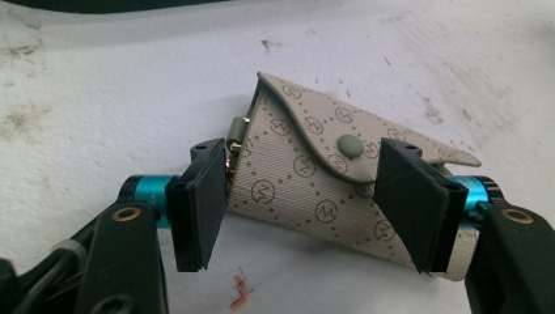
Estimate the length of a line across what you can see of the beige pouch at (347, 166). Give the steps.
Real size ≈ 6.0 cm
Edge pixels: (322, 237), (367, 112)
Size in pixels = √((367 − 322)² + (237 − 112)²) = 133 px
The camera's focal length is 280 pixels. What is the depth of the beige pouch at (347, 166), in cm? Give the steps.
Distance from the camera = focal length × real size ÷ size in pixels = 280 × 6.0 ÷ 133 = 12.6 cm
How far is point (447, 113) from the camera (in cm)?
18.8
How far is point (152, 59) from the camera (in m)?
0.142
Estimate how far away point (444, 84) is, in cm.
20.6
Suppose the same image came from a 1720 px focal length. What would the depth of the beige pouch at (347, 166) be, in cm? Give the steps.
Distance from the camera = focal length × real size ÷ size in pixels = 1720 × 6.0 ÷ 133 = 77.6 cm
